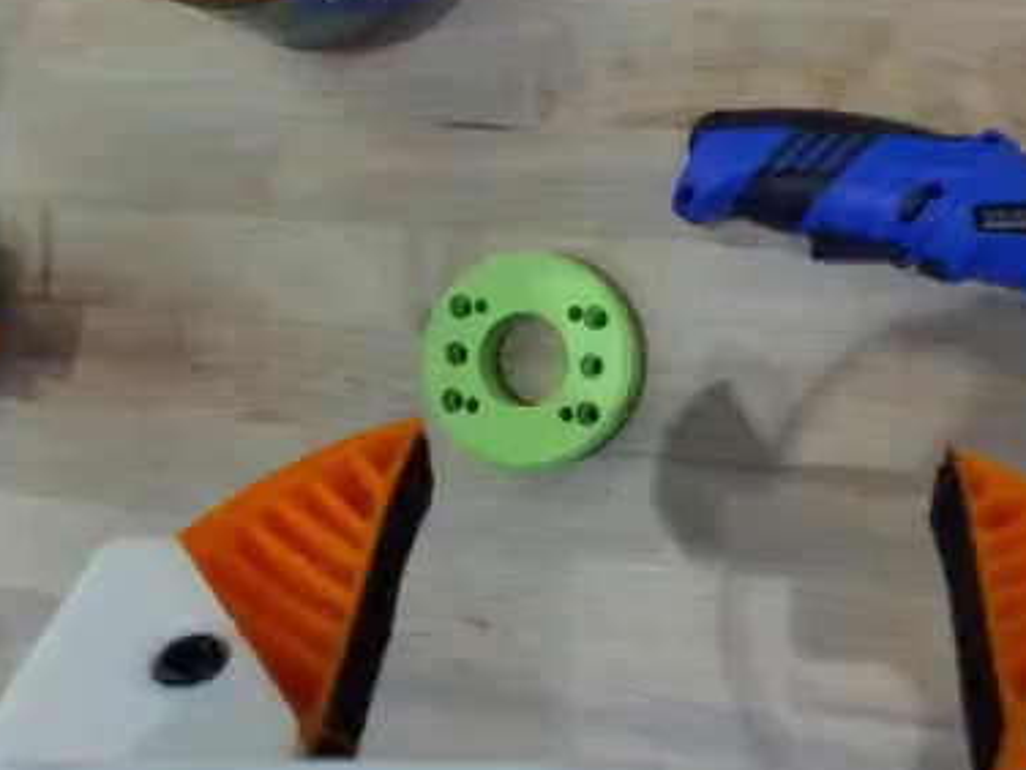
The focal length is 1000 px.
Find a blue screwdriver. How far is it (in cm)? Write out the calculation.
Location: (950, 206)
Edge pixels: (997, 283), (1019, 146)
Apparent span = √((1019 − 997)² + (283 − 146)²) = 139 px
Real span ≈ 4.9 cm
Depth = focal length × real span ÷ apparent span = 1000 × 4.9 ÷ 139 = 35.3 cm
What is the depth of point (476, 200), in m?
0.43
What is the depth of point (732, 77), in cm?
40.3
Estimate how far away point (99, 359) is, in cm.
47.0
